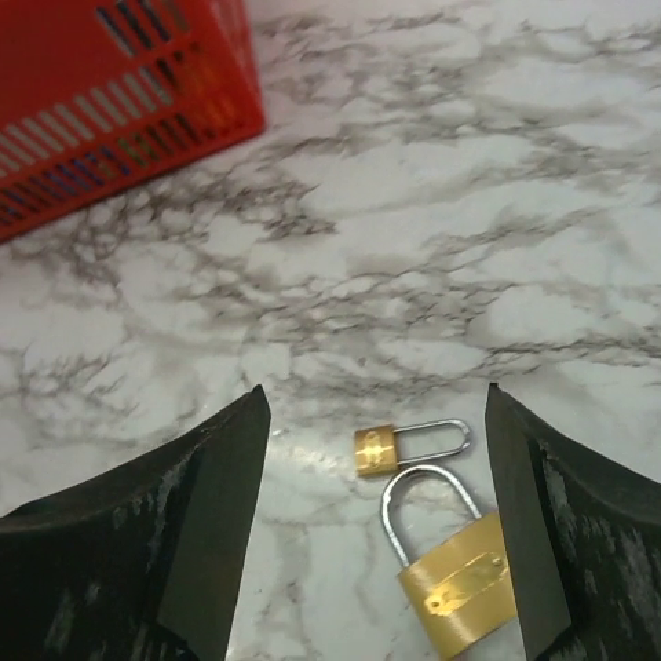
Holding the brass padlock located at [456, 585] in place, does the gripper have to shift left to align with it horizontally?

No

The smaller padlock located at [376, 455] stays where it is. Does the brass padlock located at [456, 585] need to move up or down in the image to get there?

Up

